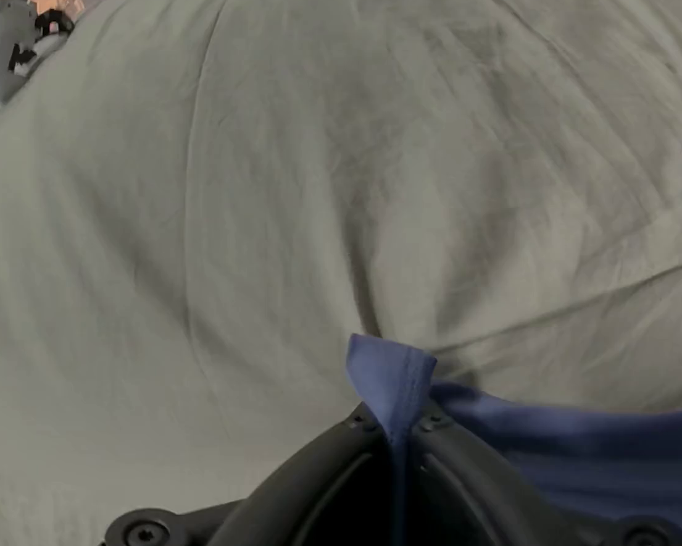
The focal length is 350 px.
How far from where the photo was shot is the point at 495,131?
132mm

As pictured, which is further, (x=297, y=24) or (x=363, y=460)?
(x=297, y=24)

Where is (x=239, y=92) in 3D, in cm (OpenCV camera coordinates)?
(-5.9, -9.7, 17.2)

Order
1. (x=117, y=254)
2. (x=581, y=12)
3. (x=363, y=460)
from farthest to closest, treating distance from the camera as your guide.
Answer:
(x=581, y=12) > (x=117, y=254) > (x=363, y=460)

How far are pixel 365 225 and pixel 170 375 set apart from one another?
0.088m

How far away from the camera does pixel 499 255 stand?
0.109m

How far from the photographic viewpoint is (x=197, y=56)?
0.672 ft

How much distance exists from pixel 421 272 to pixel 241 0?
0.974ft

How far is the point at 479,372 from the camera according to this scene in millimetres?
96

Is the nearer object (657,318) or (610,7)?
(657,318)

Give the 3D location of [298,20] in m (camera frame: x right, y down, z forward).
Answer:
(-0.037, -0.173, 0.201)

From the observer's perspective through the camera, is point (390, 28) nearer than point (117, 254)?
No

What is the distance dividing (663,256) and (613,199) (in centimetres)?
3.1

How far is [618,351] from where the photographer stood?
88mm

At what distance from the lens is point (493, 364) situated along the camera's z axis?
0.096m

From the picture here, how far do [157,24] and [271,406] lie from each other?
14.34 inches

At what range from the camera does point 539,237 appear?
0.358 feet

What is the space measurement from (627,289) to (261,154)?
6.16 inches

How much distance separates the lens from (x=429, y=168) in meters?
0.129

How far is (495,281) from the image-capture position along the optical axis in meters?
0.106

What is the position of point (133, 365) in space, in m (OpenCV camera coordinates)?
(-0.079, 0.035, 0.117)

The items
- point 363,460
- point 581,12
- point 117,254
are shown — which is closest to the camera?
point 363,460

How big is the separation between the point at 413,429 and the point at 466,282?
5.0 cm
